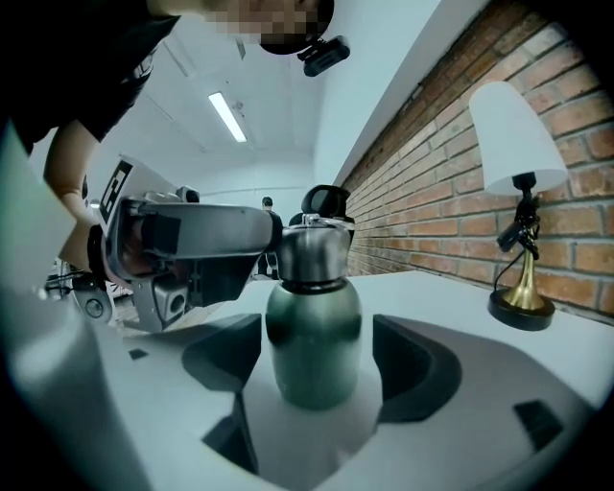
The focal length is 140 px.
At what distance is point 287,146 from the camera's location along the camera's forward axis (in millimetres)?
3298

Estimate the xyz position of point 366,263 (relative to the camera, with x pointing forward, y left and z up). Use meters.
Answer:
(1.032, -0.402, -0.149)

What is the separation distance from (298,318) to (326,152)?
6.433 ft

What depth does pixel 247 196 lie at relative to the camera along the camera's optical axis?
3387 millimetres

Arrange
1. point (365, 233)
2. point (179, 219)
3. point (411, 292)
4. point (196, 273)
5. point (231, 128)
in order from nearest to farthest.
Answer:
1. point (179, 219)
2. point (196, 273)
3. point (411, 292)
4. point (365, 233)
5. point (231, 128)

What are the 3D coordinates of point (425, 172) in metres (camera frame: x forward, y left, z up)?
(0.433, -0.425, 0.269)

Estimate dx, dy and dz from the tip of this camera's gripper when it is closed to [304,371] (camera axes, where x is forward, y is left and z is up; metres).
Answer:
(-0.043, -0.002, -0.017)

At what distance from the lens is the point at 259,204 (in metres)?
3.43

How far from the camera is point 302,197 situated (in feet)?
11.53

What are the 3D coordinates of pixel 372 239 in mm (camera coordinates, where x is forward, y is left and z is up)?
(932, -403, 27)

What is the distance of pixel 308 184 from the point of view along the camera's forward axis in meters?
3.50

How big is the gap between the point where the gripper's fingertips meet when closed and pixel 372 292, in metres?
0.30

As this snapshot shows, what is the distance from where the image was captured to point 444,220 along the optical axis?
37.5 centimetres

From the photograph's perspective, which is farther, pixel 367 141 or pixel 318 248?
pixel 367 141

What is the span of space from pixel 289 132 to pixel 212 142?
79.18 inches

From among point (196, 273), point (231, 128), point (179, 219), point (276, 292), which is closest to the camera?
point (179, 219)

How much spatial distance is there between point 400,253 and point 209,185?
4435 mm

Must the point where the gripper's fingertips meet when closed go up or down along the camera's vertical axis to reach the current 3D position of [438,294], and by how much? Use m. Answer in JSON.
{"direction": "down", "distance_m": 0.071}

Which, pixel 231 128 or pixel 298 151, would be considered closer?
pixel 231 128

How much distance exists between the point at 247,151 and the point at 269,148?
607 mm

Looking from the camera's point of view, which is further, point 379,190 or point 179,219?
point 379,190

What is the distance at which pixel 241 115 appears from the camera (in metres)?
2.08

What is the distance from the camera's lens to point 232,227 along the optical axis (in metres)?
0.06

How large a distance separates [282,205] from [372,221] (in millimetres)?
2918

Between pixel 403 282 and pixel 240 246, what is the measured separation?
46.8 cm

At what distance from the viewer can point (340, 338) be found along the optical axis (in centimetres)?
6.5

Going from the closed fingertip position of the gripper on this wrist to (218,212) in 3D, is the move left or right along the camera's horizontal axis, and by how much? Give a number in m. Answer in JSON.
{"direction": "left", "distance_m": 0.035}
